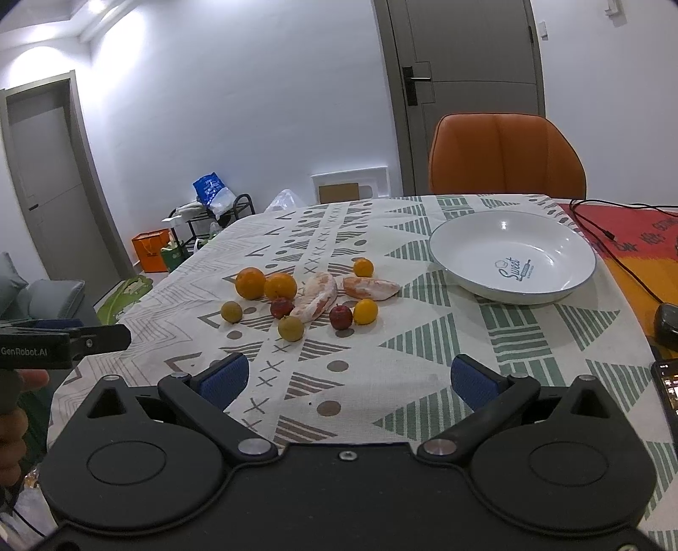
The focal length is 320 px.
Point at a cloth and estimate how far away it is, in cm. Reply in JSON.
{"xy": [377, 383], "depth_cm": 24.7}
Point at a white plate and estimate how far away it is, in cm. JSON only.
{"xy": [512, 257], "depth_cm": 36.4}
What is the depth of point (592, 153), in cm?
95.8
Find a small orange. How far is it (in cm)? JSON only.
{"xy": [250, 280], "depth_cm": 37.8}
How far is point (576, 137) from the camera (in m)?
1.065
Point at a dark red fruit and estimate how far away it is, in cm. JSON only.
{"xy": [340, 314], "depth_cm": 31.1}
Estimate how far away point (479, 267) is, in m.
0.357
